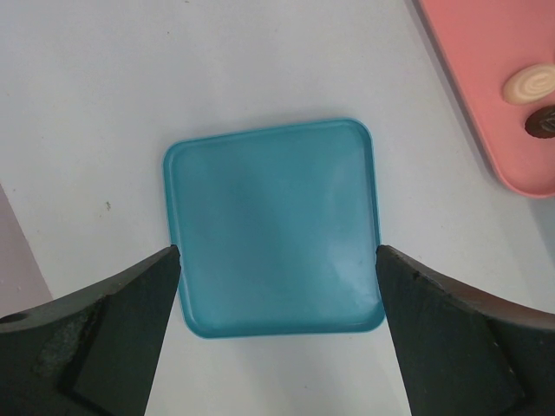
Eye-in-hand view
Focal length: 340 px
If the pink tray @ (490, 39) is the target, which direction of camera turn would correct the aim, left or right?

Right.

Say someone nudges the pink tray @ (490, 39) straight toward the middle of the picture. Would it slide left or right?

Left.

